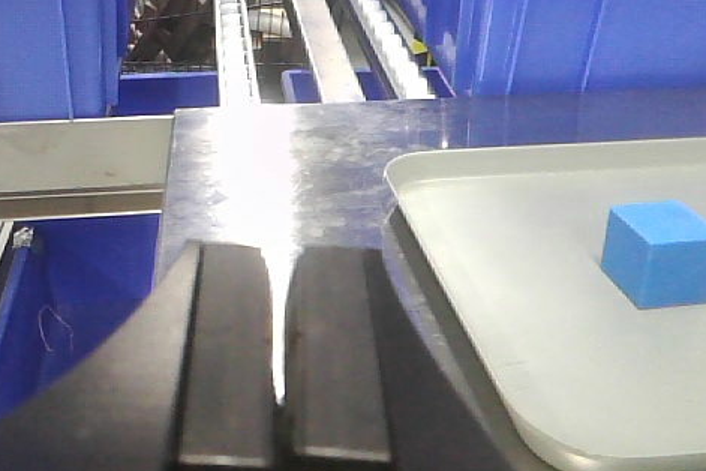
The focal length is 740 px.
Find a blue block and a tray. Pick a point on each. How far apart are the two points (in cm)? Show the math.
Blue block: at (663, 254), depth ≈ 32.9 cm
Tray: at (502, 303), depth ≈ 35.2 cm
Gap across the image ≈ 6.8 cm
Depth gap = 35.2 − 32.9 = 2.3 cm
Straight-line distance = √(gap across the image² + depth gap²) = √(6.8² + 2.3²) = 7.2 cm
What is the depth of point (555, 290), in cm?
35.9
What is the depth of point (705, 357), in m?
0.314
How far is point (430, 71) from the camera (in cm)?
70.3
